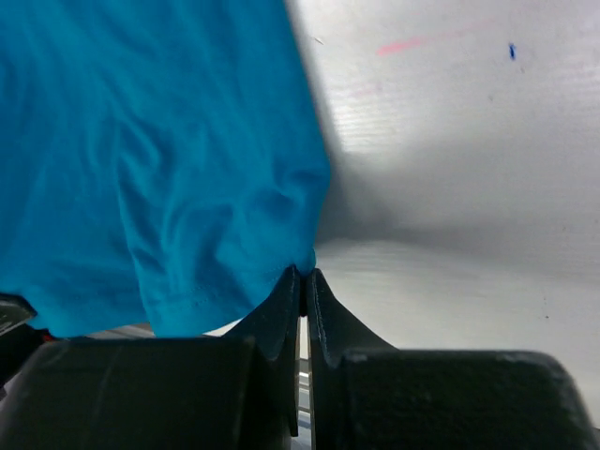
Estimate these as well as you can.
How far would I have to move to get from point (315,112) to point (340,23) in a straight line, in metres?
about 0.032 metres
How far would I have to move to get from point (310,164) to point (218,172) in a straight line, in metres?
about 0.046 metres
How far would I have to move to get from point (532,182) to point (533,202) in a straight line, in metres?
about 0.008 metres
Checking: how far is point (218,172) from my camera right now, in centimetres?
about 16.7 centimetres
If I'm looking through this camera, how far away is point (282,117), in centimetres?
about 14.3 centimetres
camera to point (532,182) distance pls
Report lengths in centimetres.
about 12.1 centimetres
